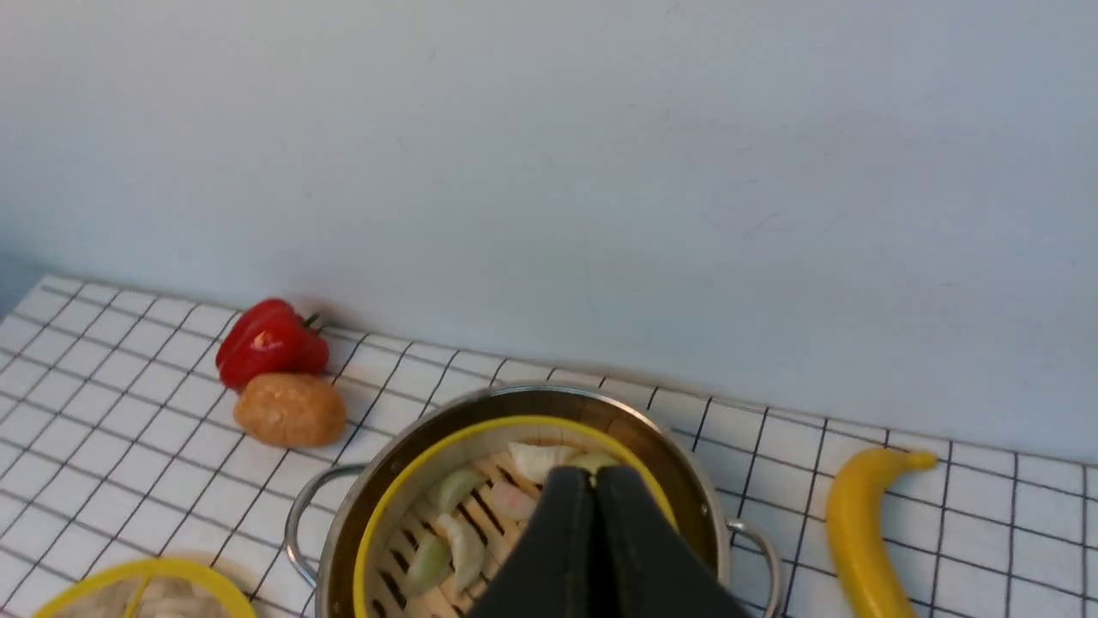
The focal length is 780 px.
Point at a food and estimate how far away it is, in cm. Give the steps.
Pixel: (292, 413)
Edge pixels: (234, 410), (345, 410)
Apparent size = 345 - 234 = 111 px
Physical size ≈ 9.2 cm
Depth = focal length · physical size / apparent size = 780 · 9.2 / 111 = 64.6 cm
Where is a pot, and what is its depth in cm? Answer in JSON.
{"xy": [551, 400], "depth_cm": 61.4}
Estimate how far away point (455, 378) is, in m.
0.717
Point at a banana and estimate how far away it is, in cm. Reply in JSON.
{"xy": [875, 466], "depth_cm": 59.5}
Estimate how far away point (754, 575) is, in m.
0.576
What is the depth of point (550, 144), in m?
0.500
